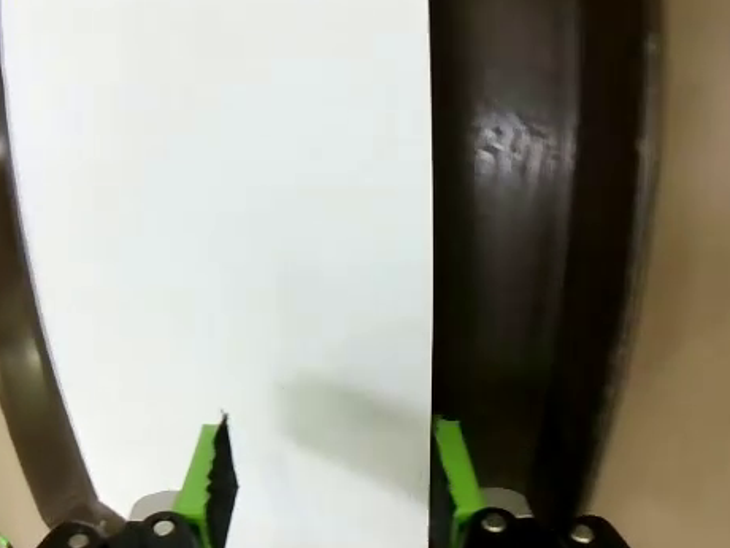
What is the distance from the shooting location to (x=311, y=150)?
0.161 m

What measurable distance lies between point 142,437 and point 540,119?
224 millimetres

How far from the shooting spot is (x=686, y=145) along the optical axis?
113 millimetres

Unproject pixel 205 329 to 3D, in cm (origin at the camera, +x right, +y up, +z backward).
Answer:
(-5.9, -2.1, -20.6)

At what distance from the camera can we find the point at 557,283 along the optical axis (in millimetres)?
138

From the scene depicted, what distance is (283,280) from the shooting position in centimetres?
18.1

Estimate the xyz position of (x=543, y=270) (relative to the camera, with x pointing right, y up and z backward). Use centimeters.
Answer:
(4.5, 0.1, -14.0)

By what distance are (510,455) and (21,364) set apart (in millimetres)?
253

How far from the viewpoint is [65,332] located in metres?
0.256

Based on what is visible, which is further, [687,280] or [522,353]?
[522,353]

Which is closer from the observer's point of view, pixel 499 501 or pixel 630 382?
pixel 499 501

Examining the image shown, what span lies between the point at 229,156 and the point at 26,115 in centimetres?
12.5

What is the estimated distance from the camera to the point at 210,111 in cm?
17.4

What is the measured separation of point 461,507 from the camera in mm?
102

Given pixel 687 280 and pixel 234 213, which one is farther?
pixel 234 213

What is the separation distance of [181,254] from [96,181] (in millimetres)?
53

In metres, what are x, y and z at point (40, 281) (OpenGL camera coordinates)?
(-0.161, -0.004, -0.254)

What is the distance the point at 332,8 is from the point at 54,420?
0.268 metres

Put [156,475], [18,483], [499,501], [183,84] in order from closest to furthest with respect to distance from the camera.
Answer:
[499,501] < [183,84] < [156,475] < [18,483]

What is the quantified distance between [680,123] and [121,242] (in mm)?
197

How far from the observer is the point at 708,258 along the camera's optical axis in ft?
0.389

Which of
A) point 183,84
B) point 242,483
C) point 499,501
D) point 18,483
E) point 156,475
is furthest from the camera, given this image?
point 18,483

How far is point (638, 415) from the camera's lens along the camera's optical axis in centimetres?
13.8
